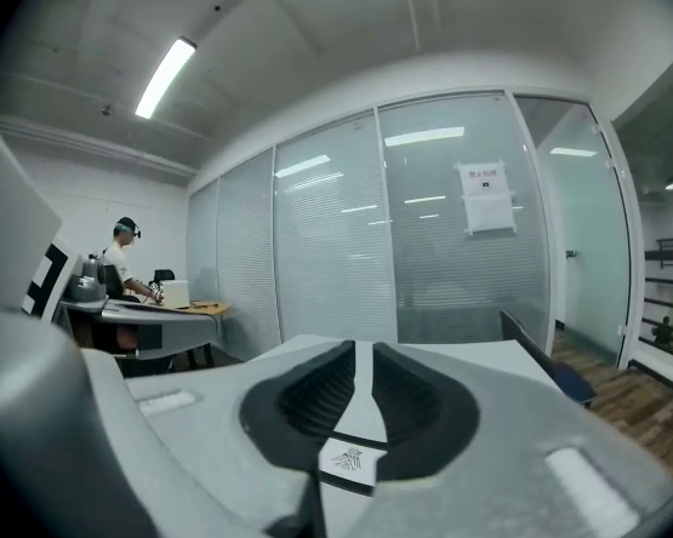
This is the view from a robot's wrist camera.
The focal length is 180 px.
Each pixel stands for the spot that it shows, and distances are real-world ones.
### Distance of point (450, 161) relative to point (509, 218)? No need to be exact.
61 centimeters

### checking depth order, point (439, 295) or point (355, 281) nearer the camera?
point (439, 295)

### In terms of distance from the camera, does point (223, 345) exceed point (274, 274)? (Y/N)
Y

### How far away does point (509, 218) sit from the point where this was shot? No need to be exact.
93 centimeters

### Please report the distance between the lens and point (450, 161). No need to be exact.
108 centimeters

### Given 390 centimeters, is point (227, 184) nearer the camera than that? (Y/N)
Y

